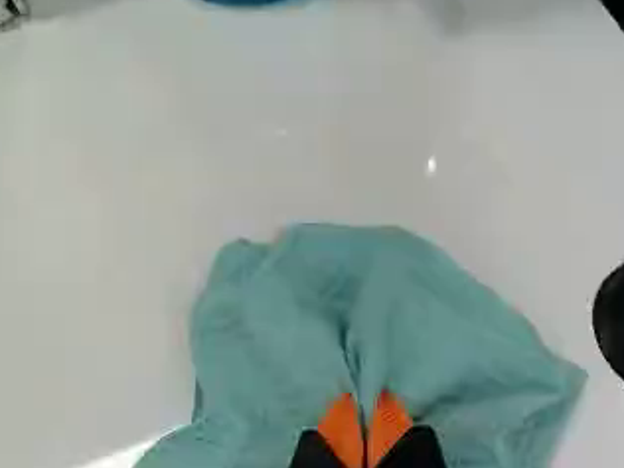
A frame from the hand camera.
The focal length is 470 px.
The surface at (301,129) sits 33.6 centimeters from the camera.
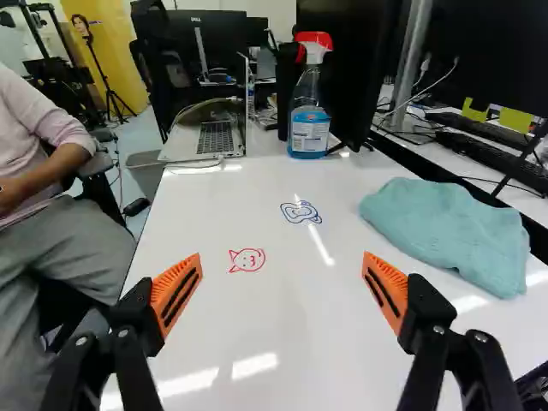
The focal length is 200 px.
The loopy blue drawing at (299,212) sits 38.2 centimeters from the camera.
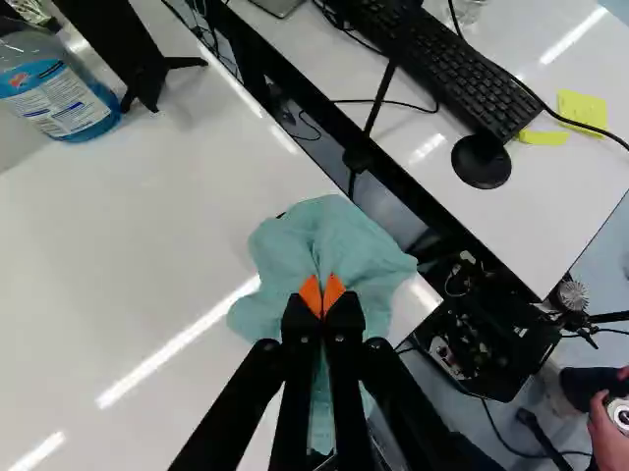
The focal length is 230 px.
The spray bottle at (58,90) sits 27.7 centimeters from the camera.
